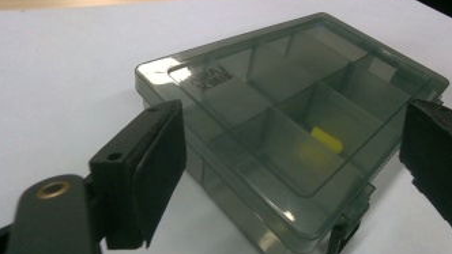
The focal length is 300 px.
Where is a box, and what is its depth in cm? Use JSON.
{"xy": [294, 91], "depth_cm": 19.4}
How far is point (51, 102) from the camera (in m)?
0.20
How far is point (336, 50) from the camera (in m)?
0.24
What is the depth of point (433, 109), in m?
0.09
